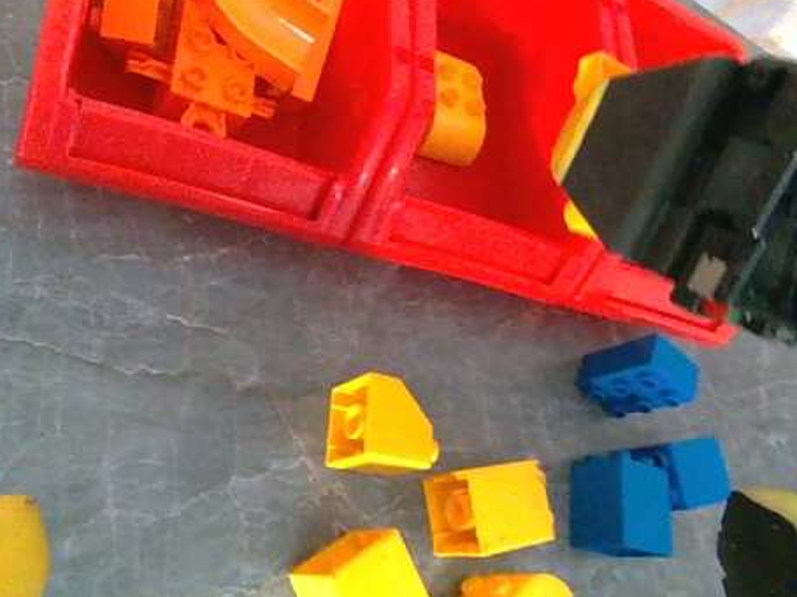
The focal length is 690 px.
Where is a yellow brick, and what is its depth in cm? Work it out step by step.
Location: (380, 432)
Edges: (382, 374), (382, 471)
Apparent size = 471 − 374 = 97 px
Real size ≈ 3.6 cm
Depth = focal length × real size / apparent size = 690 × 3.6 / 97 = 25.6 cm
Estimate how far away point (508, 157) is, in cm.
37.8
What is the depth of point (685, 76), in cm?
18.4
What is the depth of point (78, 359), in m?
0.24
